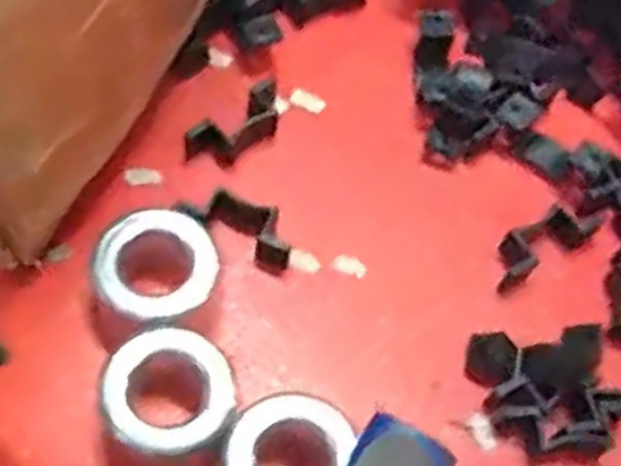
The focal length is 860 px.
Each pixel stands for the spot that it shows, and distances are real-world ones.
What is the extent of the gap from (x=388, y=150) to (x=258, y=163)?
74 mm

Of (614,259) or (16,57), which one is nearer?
(16,57)

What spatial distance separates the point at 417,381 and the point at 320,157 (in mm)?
140

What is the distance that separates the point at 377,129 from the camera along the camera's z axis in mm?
505

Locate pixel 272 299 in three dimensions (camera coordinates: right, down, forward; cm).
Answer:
(-2.0, 3.5, 44.3)

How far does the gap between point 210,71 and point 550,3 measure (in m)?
0.195

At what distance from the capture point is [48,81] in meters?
0.352

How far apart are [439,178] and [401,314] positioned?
0.284 ft

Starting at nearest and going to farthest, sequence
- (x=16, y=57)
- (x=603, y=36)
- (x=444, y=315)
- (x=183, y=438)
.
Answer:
(x=16, y=57), (x=183, y=438), (x=444, y=315), (x=603, y=36)

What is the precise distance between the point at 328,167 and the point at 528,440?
0.594 ft

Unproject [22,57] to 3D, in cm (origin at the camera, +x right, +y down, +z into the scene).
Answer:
(-11.2, -6.7, 33.2)

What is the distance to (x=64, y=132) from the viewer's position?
383 mm

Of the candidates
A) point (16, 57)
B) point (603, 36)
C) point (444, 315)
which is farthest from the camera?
point (603, 36)

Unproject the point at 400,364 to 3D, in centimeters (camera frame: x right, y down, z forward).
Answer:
(4.5, 6.7, 43.4)

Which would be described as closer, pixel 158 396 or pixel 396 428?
pixel 396 428

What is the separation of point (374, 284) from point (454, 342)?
5.1cm

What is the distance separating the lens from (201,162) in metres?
0.478

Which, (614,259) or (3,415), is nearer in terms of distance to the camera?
(3,415)

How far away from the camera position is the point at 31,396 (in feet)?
1.314

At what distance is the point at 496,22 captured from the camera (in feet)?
1.724

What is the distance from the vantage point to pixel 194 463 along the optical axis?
0.395 m

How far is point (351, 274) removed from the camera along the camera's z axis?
45.6 cm

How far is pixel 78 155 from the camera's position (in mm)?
402
